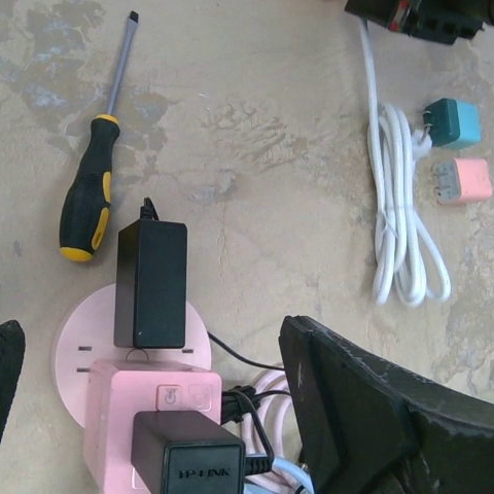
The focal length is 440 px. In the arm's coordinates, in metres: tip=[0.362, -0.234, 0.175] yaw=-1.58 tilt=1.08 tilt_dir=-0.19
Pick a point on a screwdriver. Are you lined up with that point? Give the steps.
Screwdriver: pixel (83, 213)
Spot straight below the gripper: (99, 333)
Gap right in the picture ~ -0.014 m
Gap up in the picture ~ 0.073 m
Picture right, in the arm's axes = (cos(yaw), sin(yaw)) = (cos(-1.58), sin(-1.58)) = (-0.009, -1.000)
Picture up, in the arm's axes = (-sin(yaw), cos(yaw)) = (1.000, -0.009)
Move = gap right * picture right + gap up * picture up = -0.014 * (-0.009, -1.000) + 0.073 * (1.000, -0.009) = (0.073, 0.013) m
Goal = tip + move = (0.362, -0.234) + (0.073, 0.013) = (0.435, -0.221) m
Length of the move = sqrt(0.073**2 + 0.013**2) = 0.074 m
Lined up (within 0.02 m)? 0.074 >= 0.02, so no
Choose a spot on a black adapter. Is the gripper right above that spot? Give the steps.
Black adapter: pixel (152, 241)
Spot straight below the gripper: (99, 333)
Gap right in the picture ~ 0.020 m
Gap up in the picture ~ 0.048 m
Picture right, in the arm's axes = (cos(yaw), sin(yaw)) = (cos(-1.58), sin(-1.58)) = (-0.009, -1.000)
Picture up, in the arm's axes = (-sin(yaw), cos(yaw)) = (1.000, -0.009)
Move = gap right * picture right + gap up * picture up = 0.020 * (-0.009, -1.000) + 0.048 * (1.000, -0.009) = (0.048, -0.020) m
Goal = tip + move = (0.362, -0.234) + (0.048, -0.020) = (0.410, -0.254) m
Length of the move = sqrt(0.048**2 + (-0.020)**2) = 0.052 m
Lined up (within 0.02 m)? 0.052 >= 0.02, so no
